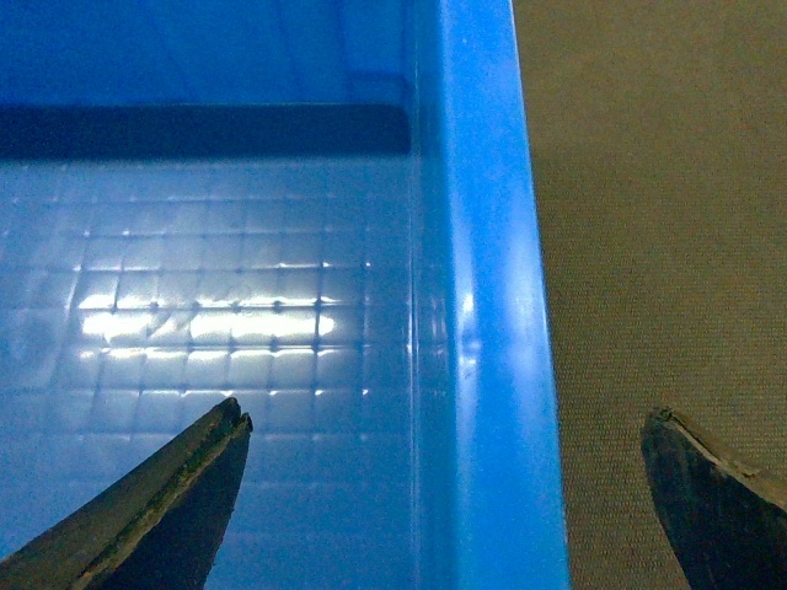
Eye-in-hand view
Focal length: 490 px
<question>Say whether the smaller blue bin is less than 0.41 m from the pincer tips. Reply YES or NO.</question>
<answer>YES</answer>
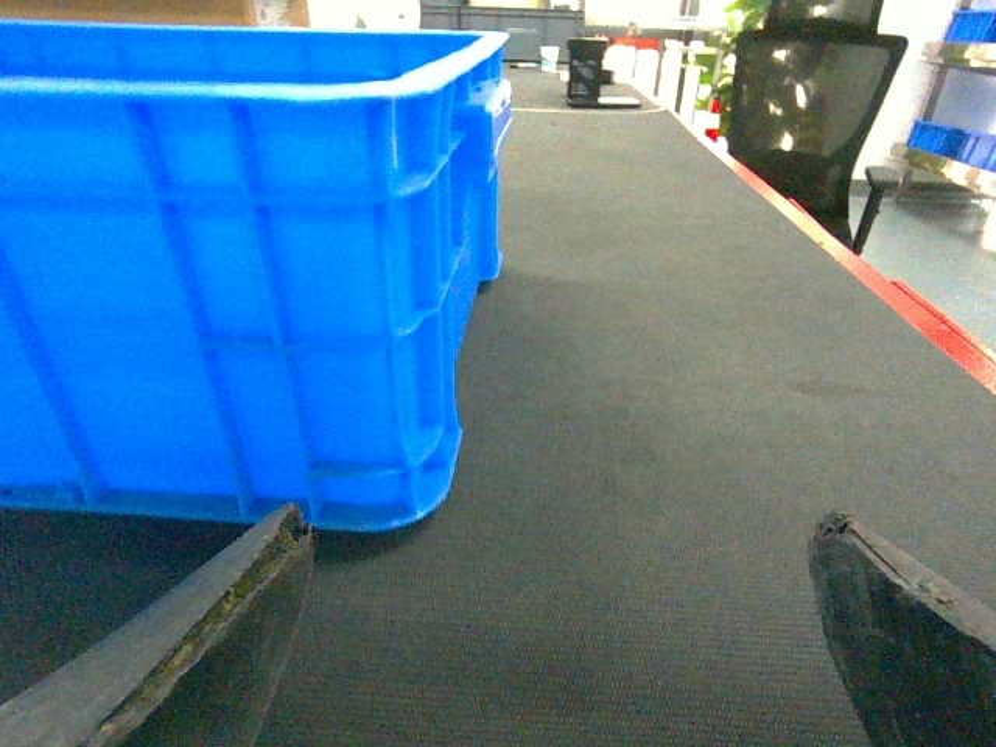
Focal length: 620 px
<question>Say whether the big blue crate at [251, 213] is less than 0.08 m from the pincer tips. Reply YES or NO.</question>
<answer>NO</answer>
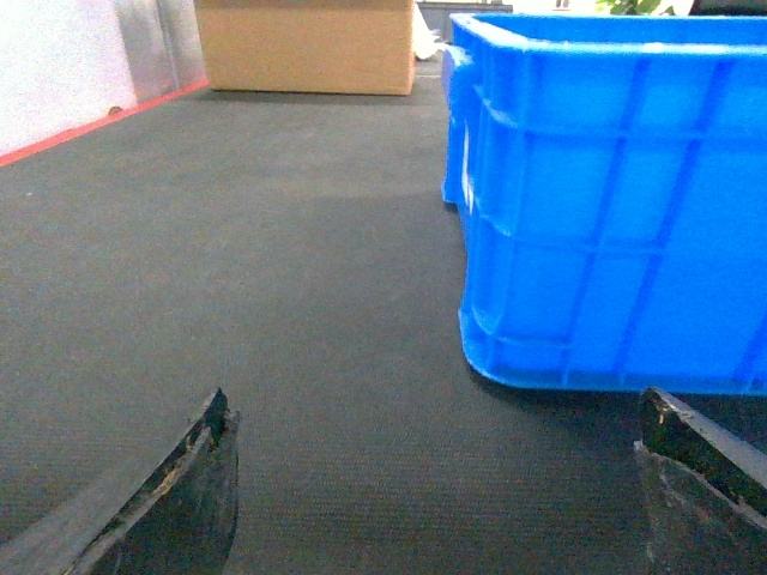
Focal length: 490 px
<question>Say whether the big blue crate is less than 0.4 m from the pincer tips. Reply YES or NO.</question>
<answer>YES</answer>
